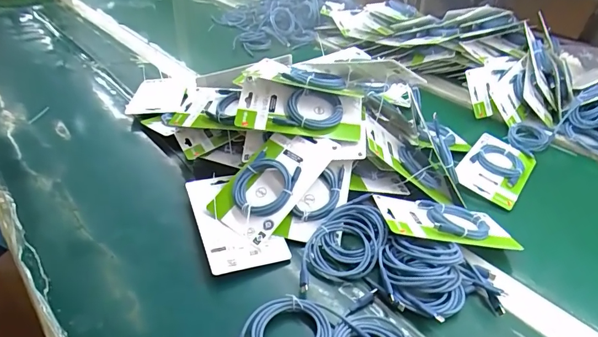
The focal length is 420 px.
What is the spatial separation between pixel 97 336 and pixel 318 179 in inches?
12.59

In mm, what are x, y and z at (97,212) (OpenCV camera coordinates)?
(-317, 70, 660)

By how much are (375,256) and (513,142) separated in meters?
0.439

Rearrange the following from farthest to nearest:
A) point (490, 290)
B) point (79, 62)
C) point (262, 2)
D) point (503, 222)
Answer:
point (262, 2) > point (79, 62) > point (503, 222) > point (490, 290)

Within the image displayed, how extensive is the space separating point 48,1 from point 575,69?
5.205 feet

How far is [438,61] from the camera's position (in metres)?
1.006

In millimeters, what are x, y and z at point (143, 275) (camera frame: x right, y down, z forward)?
(-193, 134, 522)

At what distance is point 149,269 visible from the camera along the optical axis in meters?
0.529

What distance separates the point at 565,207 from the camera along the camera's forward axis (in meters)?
0.649

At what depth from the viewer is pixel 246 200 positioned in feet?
1.836

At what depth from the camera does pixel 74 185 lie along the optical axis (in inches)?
28.13

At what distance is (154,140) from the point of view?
2.454 feet

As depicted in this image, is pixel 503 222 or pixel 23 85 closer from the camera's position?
pixel 503 222

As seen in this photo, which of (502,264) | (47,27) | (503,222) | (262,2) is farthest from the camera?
(262,2)

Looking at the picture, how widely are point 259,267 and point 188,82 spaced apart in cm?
52.3

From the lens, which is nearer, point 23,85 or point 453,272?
point 453,272

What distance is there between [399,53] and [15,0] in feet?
4.140

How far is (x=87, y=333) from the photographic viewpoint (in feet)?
1.462

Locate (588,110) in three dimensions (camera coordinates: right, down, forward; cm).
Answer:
(56.8, -11.4, 82.2)

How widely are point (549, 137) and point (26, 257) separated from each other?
0.873 m

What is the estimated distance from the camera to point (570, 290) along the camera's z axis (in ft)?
1.732

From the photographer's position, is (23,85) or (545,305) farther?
(23,85)

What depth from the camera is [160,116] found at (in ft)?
2.541
